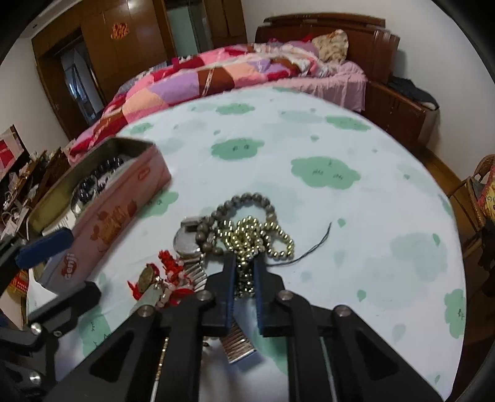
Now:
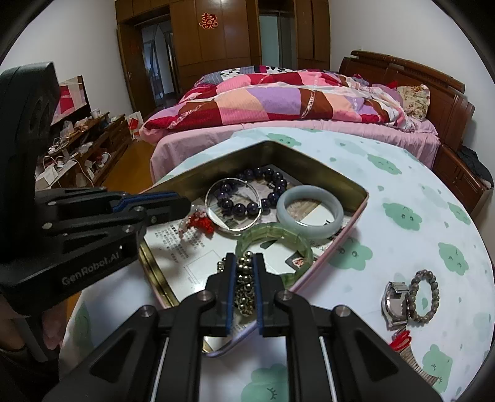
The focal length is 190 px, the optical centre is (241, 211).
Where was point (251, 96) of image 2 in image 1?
[151, 94]
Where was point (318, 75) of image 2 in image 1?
[222, 51]
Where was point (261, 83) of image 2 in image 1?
[164, 77]
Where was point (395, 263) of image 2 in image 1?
[205, 198]
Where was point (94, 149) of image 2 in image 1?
[41, 190]
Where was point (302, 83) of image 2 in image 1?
[203, 64]
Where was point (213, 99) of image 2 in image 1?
[121, 108]
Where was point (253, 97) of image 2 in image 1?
[153, 94]
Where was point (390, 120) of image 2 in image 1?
[301, 70]
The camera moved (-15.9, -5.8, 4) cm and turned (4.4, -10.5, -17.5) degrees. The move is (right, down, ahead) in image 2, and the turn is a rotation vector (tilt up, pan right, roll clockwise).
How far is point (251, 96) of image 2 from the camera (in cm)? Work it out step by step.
Same point in image 1: (151, 94)
Lens distortion: too large to triangulate
Depth by eye ≈ 75.0 cm
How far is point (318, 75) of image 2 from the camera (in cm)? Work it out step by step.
Same point in image 1: (222, 51)
Lens distortion: too large to triangulate
Depth by eye ≈ 97.5 cm
